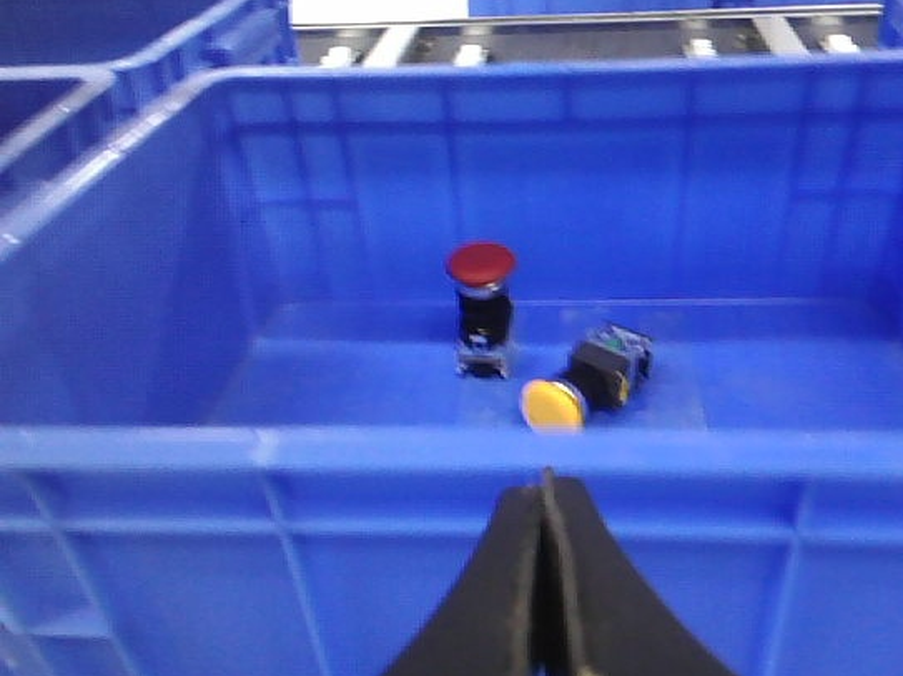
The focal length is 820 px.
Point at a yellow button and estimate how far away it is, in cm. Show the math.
Location: (556, 406)
Opposite edges: (521, 405), (584, 405)
Span in the image = 584 - 521 = 63 px
Physical span ≈ 3.4 cm
Depth = focal length · physical span / span in the image = 820 · 3.4 / 63 = 44.3 cm
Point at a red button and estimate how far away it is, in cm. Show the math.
Location: (481, 268)
Opposite edges: (446, 264), (516, 264)
Span in the image = 516 - 446 = 70 px
Physical span ≈ 3.9 cm
Depth = focal length · physical span / span in the image = 820 · 3.9 / 70 = 45.7 cm
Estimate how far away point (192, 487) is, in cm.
21.6
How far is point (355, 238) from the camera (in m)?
0.526
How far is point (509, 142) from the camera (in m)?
0.481
